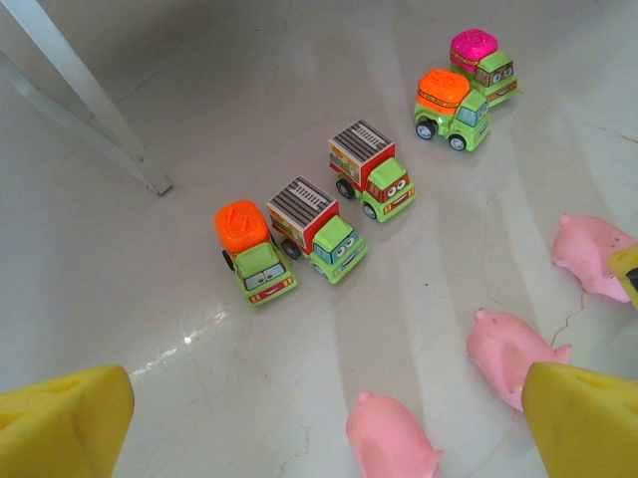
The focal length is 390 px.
From the camera's view, compared with the trucks located at x=314, y=227, is the white shelf leg located at x=80, y=79 right or left?
left

Toward the trucks located at x=314, y=227, does the white shelf leg located at x=80, y=79 need to move up or down in the image?
down

